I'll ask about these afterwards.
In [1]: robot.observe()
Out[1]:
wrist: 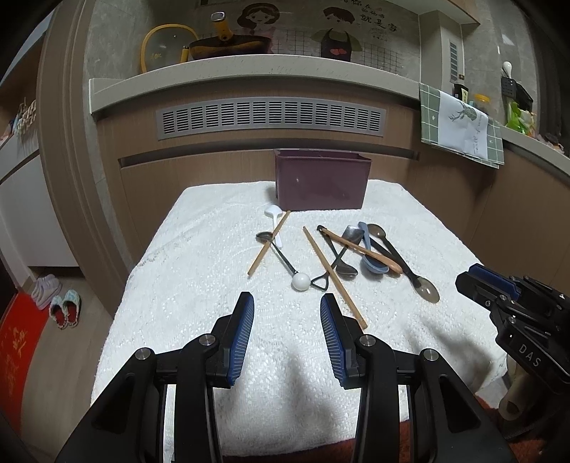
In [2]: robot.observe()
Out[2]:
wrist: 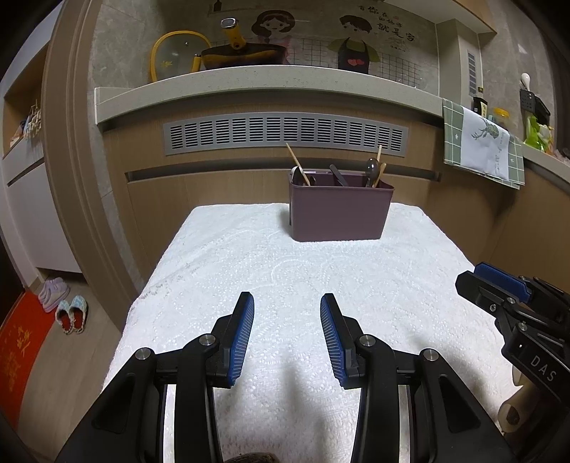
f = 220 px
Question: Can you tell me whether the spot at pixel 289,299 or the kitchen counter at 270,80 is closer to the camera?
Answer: The spot at pixel 289,299 is closer.

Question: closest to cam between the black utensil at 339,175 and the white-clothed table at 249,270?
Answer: The white-clothed table, I think.

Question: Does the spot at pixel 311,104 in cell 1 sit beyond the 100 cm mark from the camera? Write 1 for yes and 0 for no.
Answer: 0

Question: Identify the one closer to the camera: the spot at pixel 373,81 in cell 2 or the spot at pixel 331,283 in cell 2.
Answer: Should be the spot at pixel 331,283 in cell 2.

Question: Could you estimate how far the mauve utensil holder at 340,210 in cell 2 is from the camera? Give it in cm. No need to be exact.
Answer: It's about 36 cm away.

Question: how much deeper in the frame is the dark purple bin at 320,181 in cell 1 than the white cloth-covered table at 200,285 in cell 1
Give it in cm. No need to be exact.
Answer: The dark purple bin at 320,181 in cell 1 is 14 cm farther back.

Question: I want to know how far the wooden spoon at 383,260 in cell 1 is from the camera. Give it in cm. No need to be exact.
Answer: I'd estimate 29 cm.

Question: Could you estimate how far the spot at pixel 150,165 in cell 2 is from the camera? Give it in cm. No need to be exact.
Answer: That's 45 cm.

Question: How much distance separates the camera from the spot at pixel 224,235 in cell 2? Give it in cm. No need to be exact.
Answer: Approximately 40 cm.

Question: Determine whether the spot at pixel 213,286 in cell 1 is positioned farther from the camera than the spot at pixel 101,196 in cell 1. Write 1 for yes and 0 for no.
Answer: 0

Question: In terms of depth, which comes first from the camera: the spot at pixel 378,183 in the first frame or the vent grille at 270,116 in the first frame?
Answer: The nearer one is the vent grille at 270,116 in the first frame.

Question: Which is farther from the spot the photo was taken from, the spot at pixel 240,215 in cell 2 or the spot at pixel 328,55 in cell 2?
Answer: The spot at pixel 328,55 in cell 2 is the farther one.

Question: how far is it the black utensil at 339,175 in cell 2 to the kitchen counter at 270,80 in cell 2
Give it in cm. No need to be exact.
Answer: Roughly 24 cm in a straight line.

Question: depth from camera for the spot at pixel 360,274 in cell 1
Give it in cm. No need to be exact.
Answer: 28 cm from the camera.

